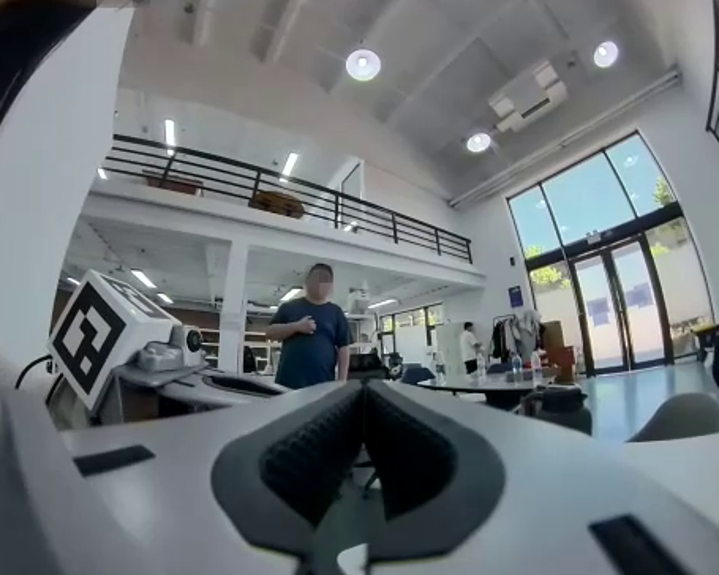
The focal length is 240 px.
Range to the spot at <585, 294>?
3.39 meters

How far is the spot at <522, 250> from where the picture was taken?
4.44 meters

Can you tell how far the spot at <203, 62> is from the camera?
2.58 meters

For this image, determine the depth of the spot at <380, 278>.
4.40 meters

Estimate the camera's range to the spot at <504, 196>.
4.77 meters

